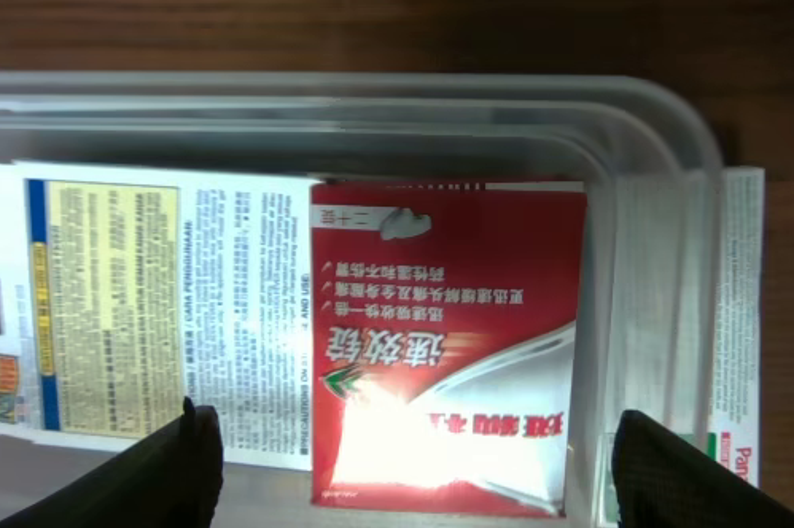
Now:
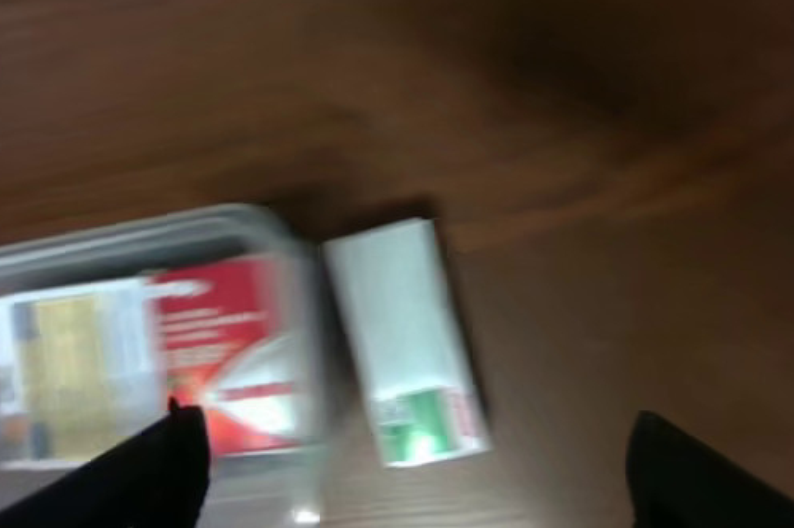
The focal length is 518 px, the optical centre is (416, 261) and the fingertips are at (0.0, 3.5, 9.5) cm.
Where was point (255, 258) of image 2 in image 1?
[577, 191]
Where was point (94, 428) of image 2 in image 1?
[153, 400]
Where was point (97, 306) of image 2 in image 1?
[182, 210]
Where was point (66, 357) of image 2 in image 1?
[118, 283]
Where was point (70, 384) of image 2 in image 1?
[120, 326]
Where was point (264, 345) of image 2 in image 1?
[519, 348]
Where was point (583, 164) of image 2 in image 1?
out of view
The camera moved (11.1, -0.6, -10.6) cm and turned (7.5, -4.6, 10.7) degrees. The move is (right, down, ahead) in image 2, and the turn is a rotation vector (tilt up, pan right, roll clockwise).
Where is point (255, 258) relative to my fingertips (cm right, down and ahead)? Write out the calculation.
Same point in image 1: (577, 191)
Lens distortion: small
Without the rotation = (577, 191) rotated by (-7.5, 4.6, -10.7) degrees = (611, 225)
Shift in x = 611 - 255 = 356 px
Pixels from centre = 611 - 416 = 195 px
Depth = (focal length * move right - pixels from centre * move ahead) / shift = (518 * 11.1 - 195 * (-10.6)) / 356 = (5749.8 - (-2067)) / 356 = 7816.8 / 356 = 22.0 cm
Right of the camera = (x - centre x) * depth / focal length = (255 - 416) * 22.0 / 518 = -6.8 cm
Down from the camera = (y - centre y) * depth / focal length = (258 - 261) * 22.0 / 518 = -0.1 cm
Offset = (right, down, depth) - fingertips = (-6.8, -0.1, 22.0) - (0.0, 3.5, 9.5) = (-6.8, -3.6, 12.5) cm
Between the fingers? no
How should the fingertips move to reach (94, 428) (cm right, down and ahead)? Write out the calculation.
Same point in image 1: (153, 400)
Lens distortion: small
Without the rotation = (153, 400) rotated by (-7.5, 4.6, -10.7) degrees = (228, 513)
Shift in x = 228 - 94 = 134 px
Pixels from centre = 228 - 416 = -188 px
Depth = (focal length * move right - pixels from centre * move ahead) / shift = (518 * 11.1 - (-188) * (-10.6)) / 134 = (5749.8 - 1992.8) / 134 = 3757 / 134 = 28.0 cm
Right of the camera ≈ -17.6 cm
Down from the camera ≈ 9.2 cm
Offset = (right, down, depth) - fingertips = (-17.6, 9.2, 28.0) - (0.0, 3.5, 9.5) = (-17.6, 5.7, 18.5) cm
Between the fingers? no
